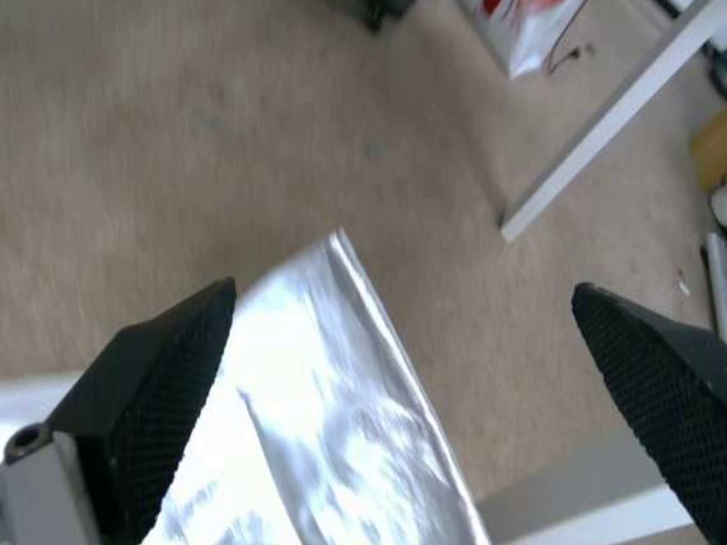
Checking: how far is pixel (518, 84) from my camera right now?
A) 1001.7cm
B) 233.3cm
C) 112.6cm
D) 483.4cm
C
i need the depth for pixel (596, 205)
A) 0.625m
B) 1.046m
B
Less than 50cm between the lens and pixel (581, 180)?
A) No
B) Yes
A
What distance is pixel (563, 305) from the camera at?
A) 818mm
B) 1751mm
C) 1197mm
A
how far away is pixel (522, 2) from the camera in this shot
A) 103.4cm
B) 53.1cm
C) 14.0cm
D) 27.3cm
A
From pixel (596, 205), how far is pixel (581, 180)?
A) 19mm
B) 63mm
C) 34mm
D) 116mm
B
